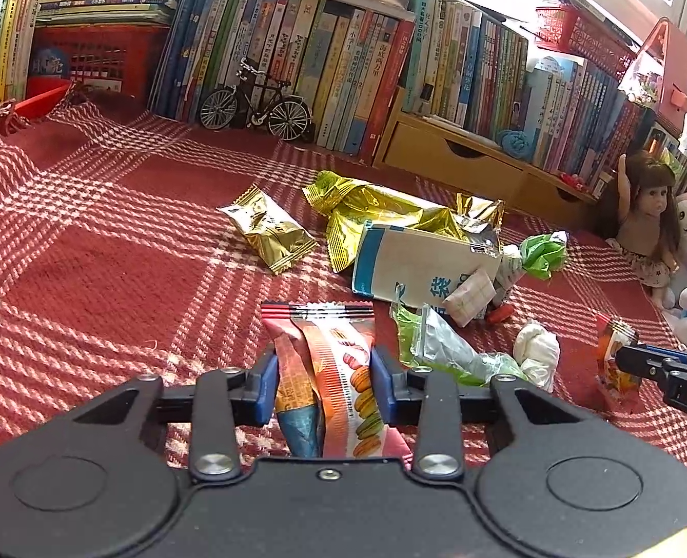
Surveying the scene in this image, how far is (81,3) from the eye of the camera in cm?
34.7

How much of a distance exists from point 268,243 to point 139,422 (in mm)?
211

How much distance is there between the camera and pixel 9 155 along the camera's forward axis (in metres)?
0.238

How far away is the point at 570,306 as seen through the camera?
15.28 inches

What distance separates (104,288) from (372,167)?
0.417 m

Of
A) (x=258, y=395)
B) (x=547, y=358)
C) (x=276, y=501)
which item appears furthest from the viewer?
(x=547, y=358)

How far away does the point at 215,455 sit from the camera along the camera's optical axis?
61mm

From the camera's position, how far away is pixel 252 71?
0.493 metres

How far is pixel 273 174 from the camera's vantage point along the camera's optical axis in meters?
0.406

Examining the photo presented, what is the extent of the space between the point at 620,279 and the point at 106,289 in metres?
0.674

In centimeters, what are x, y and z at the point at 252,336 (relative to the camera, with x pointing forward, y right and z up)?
(21.6, -5.3, -3.3)

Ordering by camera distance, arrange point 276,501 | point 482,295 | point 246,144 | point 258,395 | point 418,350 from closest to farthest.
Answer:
point 276,501 < point 258,395 < point 418,350 < point 482,295 < point 246,144

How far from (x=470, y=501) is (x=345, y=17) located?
599 mm

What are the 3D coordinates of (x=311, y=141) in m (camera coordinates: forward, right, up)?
(0.578, -0.050, 0.218)

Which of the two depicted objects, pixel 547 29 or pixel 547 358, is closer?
pixel 547 358

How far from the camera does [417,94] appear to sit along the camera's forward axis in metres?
0.558

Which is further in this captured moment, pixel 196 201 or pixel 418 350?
pixel 196 201

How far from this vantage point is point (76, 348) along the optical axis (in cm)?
16.4

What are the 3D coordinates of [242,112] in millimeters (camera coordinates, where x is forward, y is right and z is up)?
(517, -149, 247)

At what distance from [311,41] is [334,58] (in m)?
0.045

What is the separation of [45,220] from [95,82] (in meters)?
0.343

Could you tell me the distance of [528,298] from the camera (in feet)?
1.196

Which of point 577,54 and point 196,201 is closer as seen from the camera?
point 196,201
